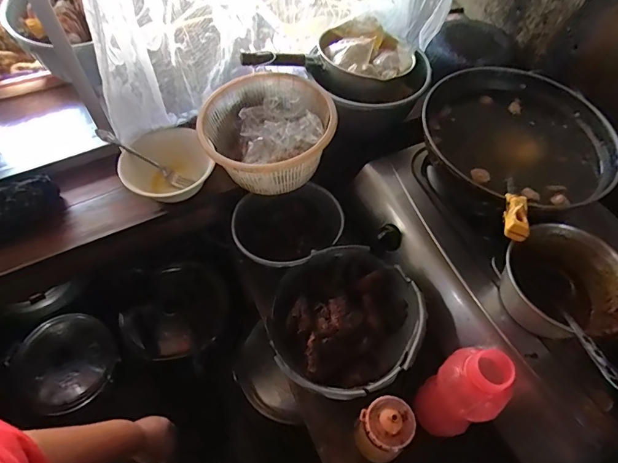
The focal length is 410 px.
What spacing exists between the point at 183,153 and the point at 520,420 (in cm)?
71.0

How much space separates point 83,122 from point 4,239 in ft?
0.861

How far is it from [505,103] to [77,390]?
1.259 meters

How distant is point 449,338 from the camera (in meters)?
0.639

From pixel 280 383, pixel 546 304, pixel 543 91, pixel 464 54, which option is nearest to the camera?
pixel 546 304

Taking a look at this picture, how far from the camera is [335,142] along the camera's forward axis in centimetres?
74.1

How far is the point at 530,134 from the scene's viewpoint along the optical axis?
70.2 centimetres

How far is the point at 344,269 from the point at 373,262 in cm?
4.9

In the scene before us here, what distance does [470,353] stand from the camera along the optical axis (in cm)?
48.1

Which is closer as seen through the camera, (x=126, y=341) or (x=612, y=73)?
(x=612, y=73)

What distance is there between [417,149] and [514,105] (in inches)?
7.07

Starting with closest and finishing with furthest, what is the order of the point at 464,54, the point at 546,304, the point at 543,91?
the point at 546,304 < the point at 543,91 < the point at 464,54

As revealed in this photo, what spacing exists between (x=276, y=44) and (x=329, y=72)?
0.104 m

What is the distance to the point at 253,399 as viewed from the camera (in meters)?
1.124

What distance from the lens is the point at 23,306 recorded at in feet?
3.810

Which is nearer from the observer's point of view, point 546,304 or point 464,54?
point 546,304

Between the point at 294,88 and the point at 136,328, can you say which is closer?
the point at 294,88

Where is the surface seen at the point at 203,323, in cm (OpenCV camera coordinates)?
(-30.1, 26.3, 117.7)

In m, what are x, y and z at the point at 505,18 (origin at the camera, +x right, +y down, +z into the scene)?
(0.449, -0.487, 0.947)

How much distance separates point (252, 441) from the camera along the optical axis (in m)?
1.087

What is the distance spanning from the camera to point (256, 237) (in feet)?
2.420

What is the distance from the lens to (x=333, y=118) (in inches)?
26.22

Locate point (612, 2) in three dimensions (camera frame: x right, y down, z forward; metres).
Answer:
(0.523, -0.395, 0.714)
